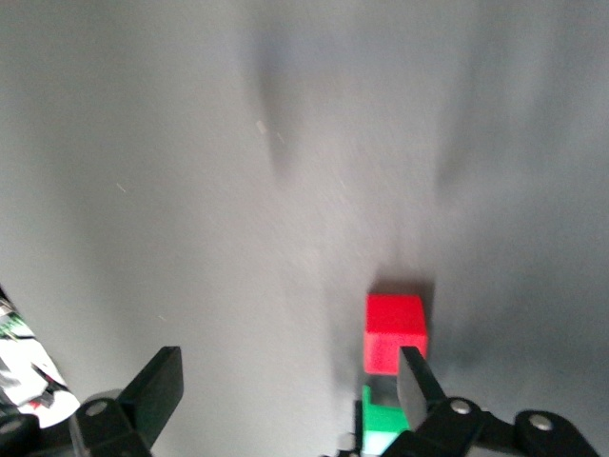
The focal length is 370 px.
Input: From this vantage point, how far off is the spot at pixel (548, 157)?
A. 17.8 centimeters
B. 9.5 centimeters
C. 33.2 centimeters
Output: A
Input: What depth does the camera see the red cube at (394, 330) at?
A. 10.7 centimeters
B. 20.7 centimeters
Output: B
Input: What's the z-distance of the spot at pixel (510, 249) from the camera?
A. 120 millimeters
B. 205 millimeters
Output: B
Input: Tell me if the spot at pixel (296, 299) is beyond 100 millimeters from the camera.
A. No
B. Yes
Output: B
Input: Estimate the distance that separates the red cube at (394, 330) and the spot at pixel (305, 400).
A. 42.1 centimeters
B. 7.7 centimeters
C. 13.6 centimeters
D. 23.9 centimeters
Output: C
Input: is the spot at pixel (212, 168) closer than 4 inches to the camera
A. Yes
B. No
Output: B
